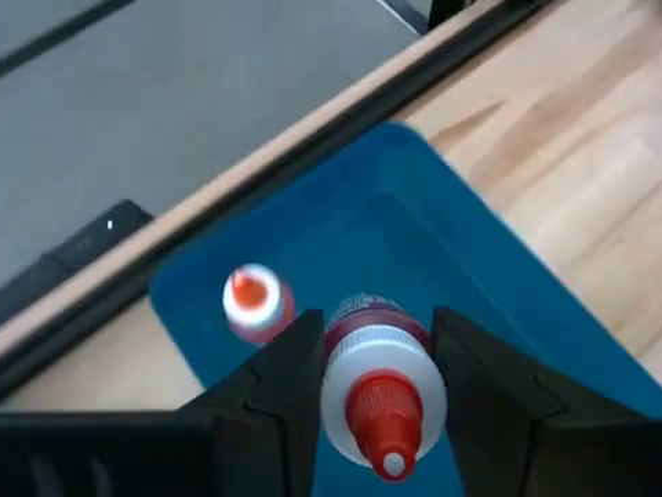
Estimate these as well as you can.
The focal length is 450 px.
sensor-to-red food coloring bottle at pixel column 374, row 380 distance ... 8.6 centimeters
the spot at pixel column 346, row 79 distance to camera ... 139.0 centimeters
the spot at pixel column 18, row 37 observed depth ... 151.1 centimeters
